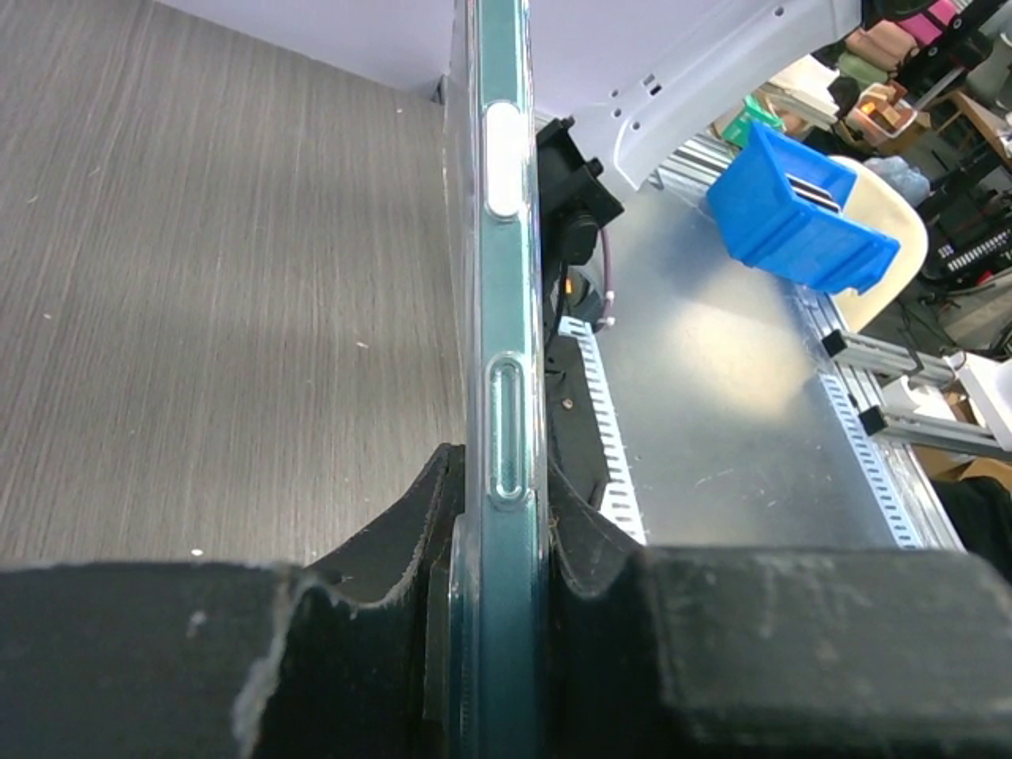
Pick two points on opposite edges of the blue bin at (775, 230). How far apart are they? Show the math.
Real span ≈ 24.8 cm
Edges: (721, 177), (890, 263)
Span in pixels = √((890 − 721)² + (263 − 177)²) = 190 px
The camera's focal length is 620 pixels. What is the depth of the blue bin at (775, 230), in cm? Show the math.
Depth = focal length × real span ÷ span in pixels = 620 × 24.8 ÷ 190 = 80.9 cm
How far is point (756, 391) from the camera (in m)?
0.668
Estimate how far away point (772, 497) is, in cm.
58.4
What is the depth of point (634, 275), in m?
0.681
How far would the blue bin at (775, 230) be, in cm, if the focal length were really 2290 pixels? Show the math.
Depth = focal length × real span ÷ span in pixels = 2290 × 24.8 ÷ 190 = 298.9 cm
